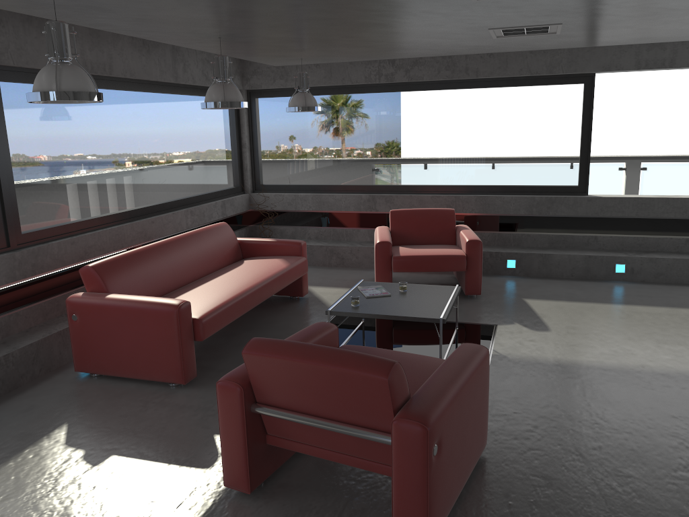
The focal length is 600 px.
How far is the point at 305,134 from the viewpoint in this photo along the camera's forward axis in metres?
8.63

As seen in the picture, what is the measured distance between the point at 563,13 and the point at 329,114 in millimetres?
4624

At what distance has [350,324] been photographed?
590cm

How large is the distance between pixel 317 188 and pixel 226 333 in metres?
3.52

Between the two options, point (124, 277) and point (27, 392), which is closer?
point (27, 392)

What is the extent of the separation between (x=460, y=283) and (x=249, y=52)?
3432 millimetres

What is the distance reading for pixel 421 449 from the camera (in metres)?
2.57

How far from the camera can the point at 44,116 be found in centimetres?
535

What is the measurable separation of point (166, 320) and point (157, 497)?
149 cm

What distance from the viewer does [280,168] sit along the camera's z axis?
8858 mm

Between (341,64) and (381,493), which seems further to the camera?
(341,64)

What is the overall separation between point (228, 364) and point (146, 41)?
373 cm

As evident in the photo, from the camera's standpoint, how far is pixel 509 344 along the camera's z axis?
5243 millimetres

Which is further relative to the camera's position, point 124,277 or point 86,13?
point 124,277

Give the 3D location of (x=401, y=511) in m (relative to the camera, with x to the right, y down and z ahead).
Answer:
(0.26, 1.13, 2.68)

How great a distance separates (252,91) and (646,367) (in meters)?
6.34

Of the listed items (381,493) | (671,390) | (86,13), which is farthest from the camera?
(671,390)

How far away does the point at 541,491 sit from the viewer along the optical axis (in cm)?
315

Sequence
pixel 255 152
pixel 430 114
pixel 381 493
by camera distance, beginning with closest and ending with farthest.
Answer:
pixel 381 493 < pixel 430 114 < pixel 255 152

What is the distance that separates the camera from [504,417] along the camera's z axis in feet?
13.0

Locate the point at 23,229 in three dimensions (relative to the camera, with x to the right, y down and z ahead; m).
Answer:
(-2.78, -0.25, 5.17)

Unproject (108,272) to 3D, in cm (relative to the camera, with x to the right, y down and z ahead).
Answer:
(-191, 12, 484)

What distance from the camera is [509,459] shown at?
3456 mm
